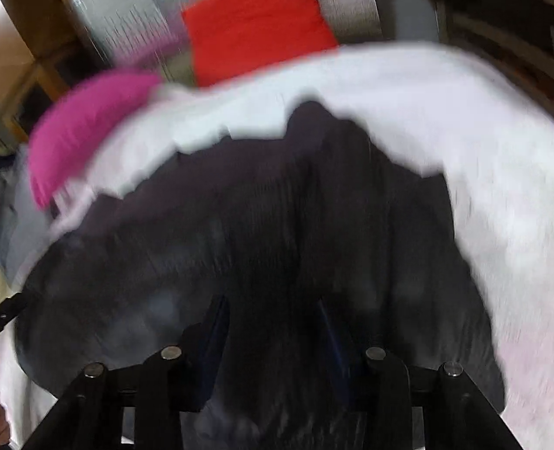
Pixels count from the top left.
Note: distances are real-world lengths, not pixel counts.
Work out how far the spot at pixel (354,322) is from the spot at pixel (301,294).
roughly 33 mm
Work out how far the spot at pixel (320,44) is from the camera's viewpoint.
roughly 560 mm
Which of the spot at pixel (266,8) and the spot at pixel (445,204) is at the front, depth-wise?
the spot at pixel (445,204)
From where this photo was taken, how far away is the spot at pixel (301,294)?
roughly 136 mm
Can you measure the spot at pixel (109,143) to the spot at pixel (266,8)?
roughly 540 mm
